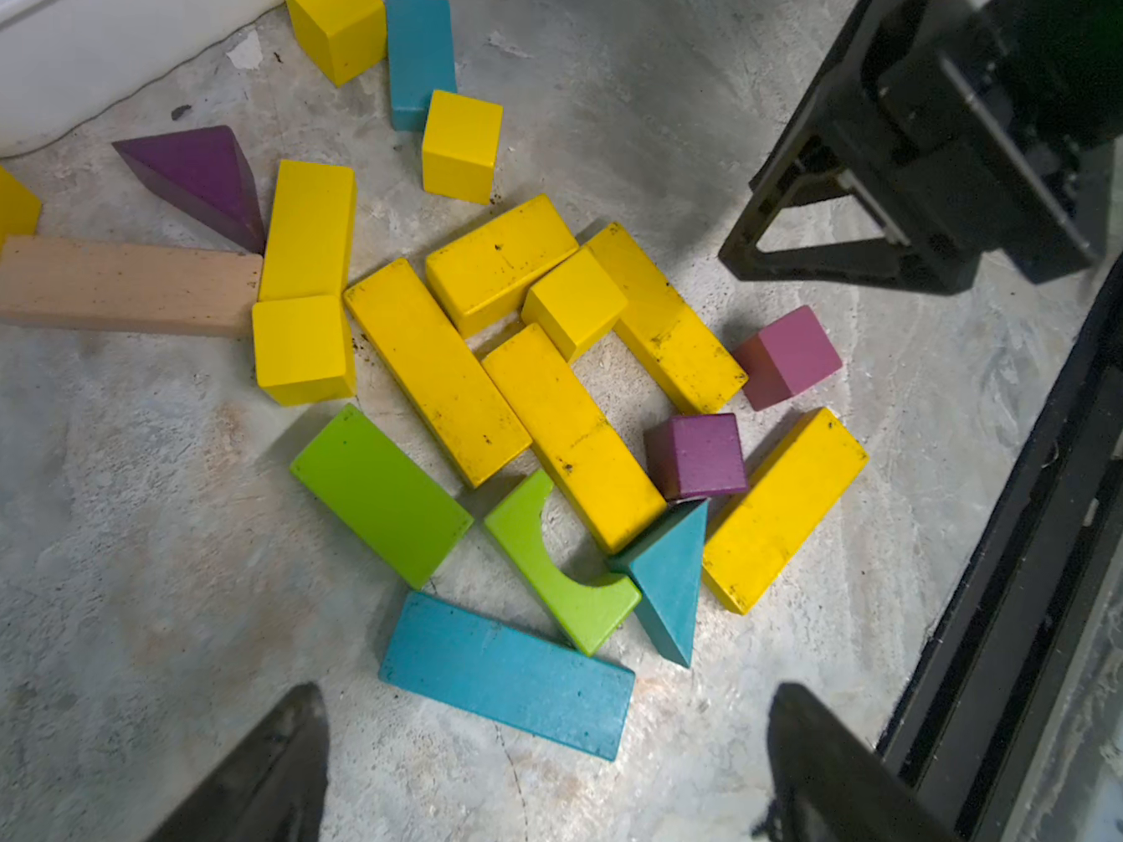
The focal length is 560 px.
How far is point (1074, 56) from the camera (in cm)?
12.2
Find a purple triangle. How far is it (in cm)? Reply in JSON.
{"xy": [192, 166], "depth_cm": 21.2}
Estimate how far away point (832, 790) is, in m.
0.073
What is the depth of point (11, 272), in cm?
20.4
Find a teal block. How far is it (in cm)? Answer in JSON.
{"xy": [459, 658], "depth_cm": 20.1}
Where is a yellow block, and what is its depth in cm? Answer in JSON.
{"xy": [811, 466], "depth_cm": 24.1}
